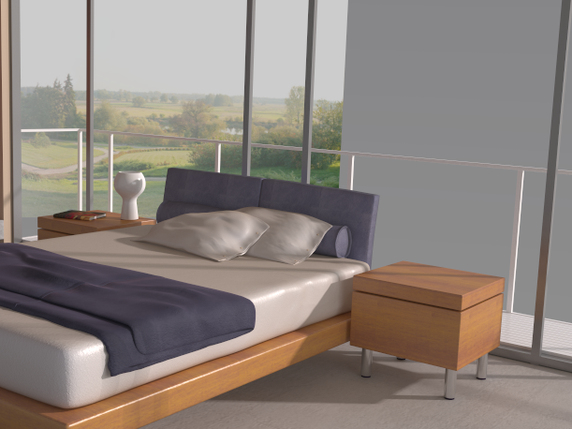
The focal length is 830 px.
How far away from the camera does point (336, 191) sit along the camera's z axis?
16.5 feet

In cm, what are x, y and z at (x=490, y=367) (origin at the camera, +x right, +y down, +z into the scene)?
(117, 88, 475)

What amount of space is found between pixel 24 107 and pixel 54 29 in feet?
7.67

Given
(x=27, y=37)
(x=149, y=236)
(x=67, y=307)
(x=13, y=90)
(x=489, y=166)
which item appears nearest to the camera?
(x=67, y=307)

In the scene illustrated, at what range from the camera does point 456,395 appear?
4.28 meters

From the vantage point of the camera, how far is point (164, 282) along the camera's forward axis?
13.1 feet

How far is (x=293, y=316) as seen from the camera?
4164 mm

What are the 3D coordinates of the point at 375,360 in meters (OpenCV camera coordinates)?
(0.52, 0.84, 4.80)

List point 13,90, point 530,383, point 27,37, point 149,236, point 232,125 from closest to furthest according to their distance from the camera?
point 530,383 < point 149,236 < point 13,90 < point 27,37 < point 232,125

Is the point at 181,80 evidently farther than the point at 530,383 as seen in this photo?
Yes

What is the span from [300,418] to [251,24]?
2.98m

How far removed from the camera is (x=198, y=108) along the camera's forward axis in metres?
24.7

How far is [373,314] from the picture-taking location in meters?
4.37

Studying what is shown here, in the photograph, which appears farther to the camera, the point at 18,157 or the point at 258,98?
the point at 258,98

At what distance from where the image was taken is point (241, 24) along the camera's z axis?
80.9 feet

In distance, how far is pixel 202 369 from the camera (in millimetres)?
3608

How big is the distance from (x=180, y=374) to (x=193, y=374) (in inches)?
2.2

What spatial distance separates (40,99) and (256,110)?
20.6 feet

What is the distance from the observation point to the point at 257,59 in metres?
24.9

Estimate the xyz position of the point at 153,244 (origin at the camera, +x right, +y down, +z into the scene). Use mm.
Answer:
(-804, 184, 5031)

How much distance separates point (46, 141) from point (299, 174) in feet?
24.8

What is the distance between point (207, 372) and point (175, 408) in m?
0.23
